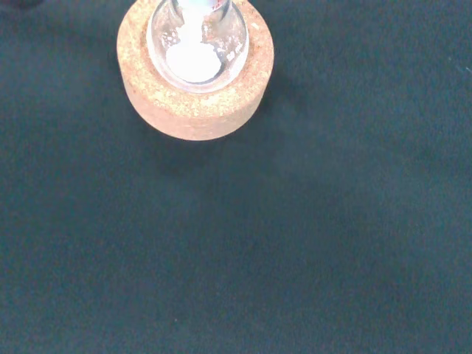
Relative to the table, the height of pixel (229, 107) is 28 mm.
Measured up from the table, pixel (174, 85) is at 30 mm.
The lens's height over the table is 229 mm.
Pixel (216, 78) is 31 mm above the table.
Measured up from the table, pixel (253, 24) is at 29 mm.
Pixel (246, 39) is 36 mm above the table.
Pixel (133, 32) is 32 mm above the table.
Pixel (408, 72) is 0 mm above the table.
